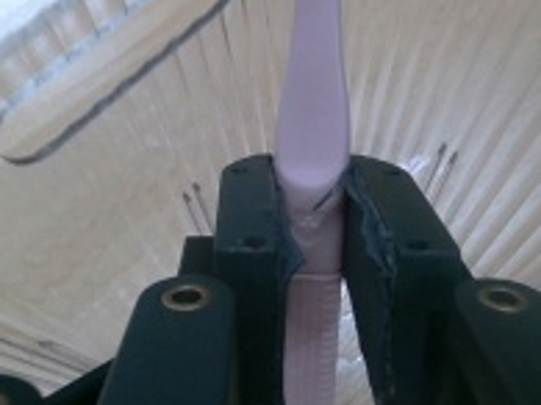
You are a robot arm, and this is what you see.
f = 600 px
Comparing the spot at pixel (245,90) with the spot at pixel (195,325), the nearer to the camera is the spot at pixel (195,325).
The segment joining the spot at pixel (536,12) and the spot at pixel (90,253) has a length of 7.3 in.
Comparing the spot at pixel (356,206) with the spot at pixel (536,12), the nearer to the camera is the spot at pixel (356,206).
